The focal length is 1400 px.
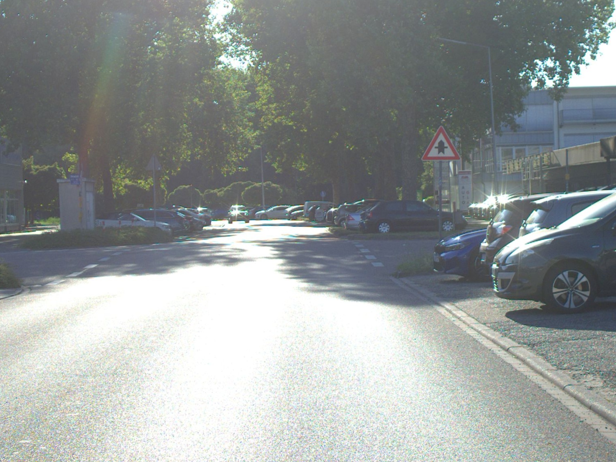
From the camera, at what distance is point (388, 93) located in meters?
60.5

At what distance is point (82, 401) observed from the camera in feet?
36.6

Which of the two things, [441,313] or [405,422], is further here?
[441,313]

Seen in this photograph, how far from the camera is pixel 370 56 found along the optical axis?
60730 millimetres

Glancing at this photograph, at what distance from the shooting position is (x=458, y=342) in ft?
51.2

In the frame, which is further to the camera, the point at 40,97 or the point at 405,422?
the point at 40,97

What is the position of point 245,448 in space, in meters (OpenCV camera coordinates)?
(-0.40, 1.39, 8.98)

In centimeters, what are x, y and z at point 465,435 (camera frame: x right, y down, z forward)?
(106, 138, 949)

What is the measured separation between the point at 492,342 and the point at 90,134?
191 ft

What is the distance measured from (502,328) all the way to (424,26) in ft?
151

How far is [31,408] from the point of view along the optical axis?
10.9m

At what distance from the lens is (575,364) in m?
13.0

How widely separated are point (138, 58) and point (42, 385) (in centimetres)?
5867

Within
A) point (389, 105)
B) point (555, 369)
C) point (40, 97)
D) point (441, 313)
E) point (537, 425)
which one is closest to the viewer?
point (537, 425)

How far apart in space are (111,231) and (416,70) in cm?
1550

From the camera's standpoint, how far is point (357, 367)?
1335 centimetres

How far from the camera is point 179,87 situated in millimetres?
70663

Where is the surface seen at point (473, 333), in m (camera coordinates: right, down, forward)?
(1.99, 1.22, 16.81)

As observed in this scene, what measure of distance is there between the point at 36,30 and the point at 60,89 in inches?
185

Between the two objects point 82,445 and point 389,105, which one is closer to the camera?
point 82,445

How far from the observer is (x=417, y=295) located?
23.6 meters

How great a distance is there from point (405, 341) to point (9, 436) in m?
7.03

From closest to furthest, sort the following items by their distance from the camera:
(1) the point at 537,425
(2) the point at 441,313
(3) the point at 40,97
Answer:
1. (1) the point at 537,425
2. (2) the point at 441,313
3. (3) the point at 40,97
